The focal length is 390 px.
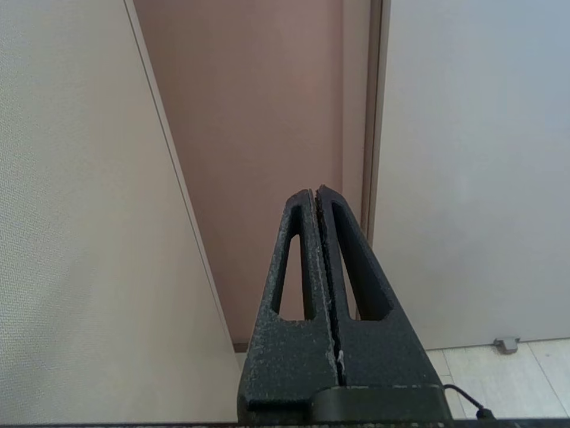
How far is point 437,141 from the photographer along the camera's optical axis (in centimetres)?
58.7

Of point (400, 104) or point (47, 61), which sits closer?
point (47, 61)

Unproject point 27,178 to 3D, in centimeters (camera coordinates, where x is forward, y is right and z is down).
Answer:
(25.5, -17.3, -2.4)

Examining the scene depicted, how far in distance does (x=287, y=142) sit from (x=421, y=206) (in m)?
0.25

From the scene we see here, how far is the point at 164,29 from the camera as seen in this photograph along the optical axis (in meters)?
0.55

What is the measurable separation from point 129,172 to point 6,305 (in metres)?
0.20

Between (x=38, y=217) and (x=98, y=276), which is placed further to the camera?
(x=98, y=276)

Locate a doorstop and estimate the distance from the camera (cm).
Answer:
(505, 342), 87.7 cm

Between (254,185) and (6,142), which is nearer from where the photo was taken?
(6,142)

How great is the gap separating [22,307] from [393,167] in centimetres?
52.5

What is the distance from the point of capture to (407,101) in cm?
55.4

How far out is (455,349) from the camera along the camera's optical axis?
901 millimetres

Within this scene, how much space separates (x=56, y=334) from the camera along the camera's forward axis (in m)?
0.27

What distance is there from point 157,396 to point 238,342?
57.4cm

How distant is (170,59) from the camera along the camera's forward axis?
571mm

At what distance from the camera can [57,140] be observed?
11.38 inches

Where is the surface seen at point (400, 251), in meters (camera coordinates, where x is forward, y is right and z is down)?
(0.728, 0.215, 0.071)

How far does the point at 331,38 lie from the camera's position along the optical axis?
54.3 cm
